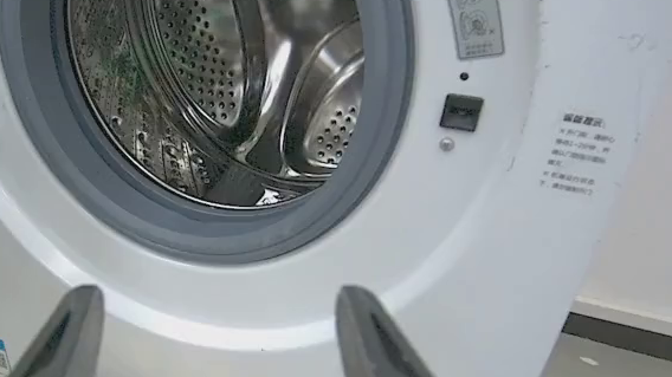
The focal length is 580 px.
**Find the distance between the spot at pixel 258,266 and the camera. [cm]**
49.2 cm.

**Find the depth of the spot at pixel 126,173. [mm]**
567 mm.

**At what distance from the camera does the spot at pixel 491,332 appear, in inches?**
17.3 in.

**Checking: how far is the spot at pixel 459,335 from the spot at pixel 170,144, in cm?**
52.2 cm.

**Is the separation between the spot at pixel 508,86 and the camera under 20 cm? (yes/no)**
No.

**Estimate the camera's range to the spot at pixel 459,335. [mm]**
446 mm.

